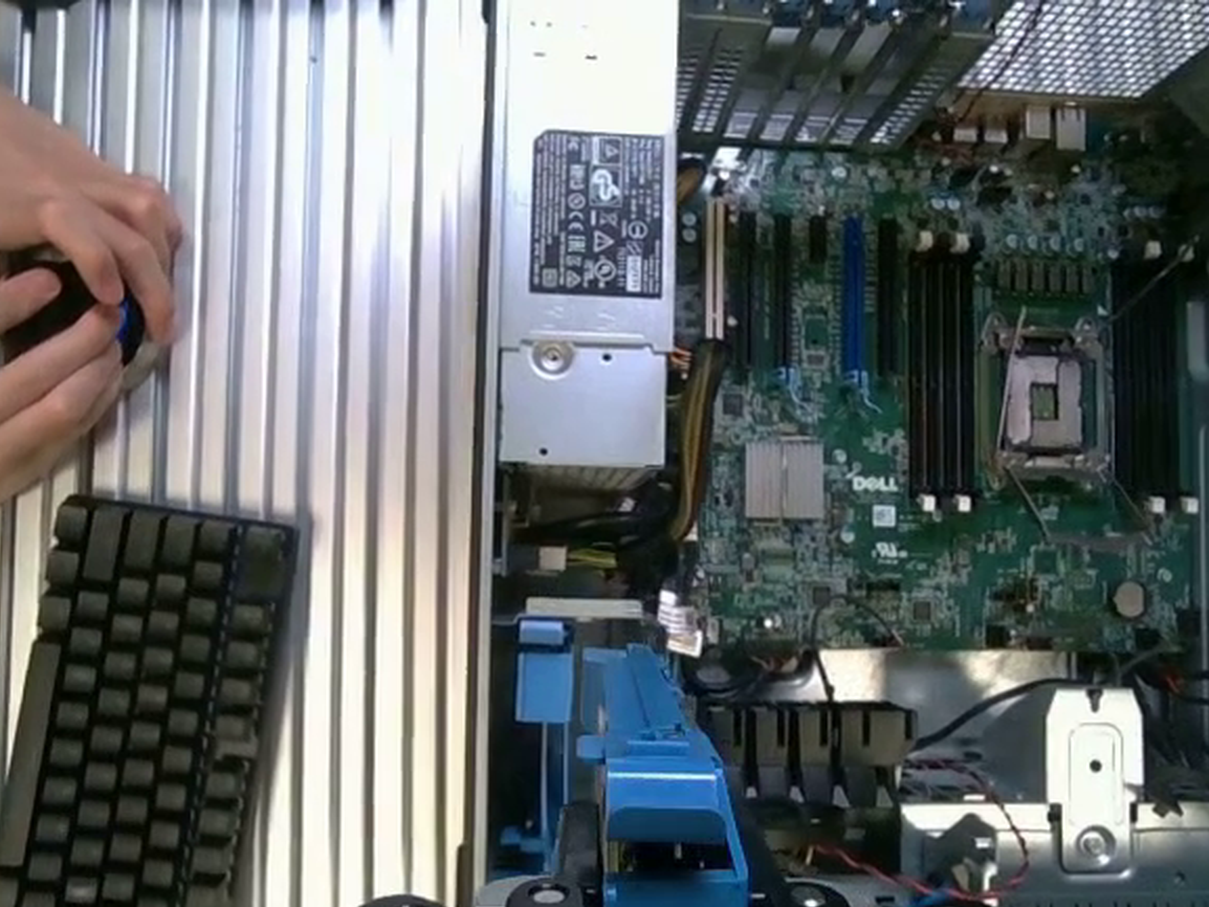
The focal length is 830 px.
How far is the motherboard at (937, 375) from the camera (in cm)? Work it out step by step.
Actual size ≈ 28.2 cm
Opposite edges: (937, 153), (937, 648)
Size in pixels = 648 - 153 = 495 px
Distance = focal length × actual size / size in pixels = 830 × 28.2 / 495 = 47.3 cm
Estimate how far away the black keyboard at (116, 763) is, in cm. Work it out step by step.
Actual size ≈ 11.6 cm
Opposite edges: (15, 745), (246, 787)
Size in pixels = √((246 - 15)² + (787 - 745)²) = 235 px
Distance = focal length × actual size / size in pixels = 830 × 11.6 / 235 = 41.0 cm
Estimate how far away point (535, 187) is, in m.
0.31
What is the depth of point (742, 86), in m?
0.41
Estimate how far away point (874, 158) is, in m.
0.47
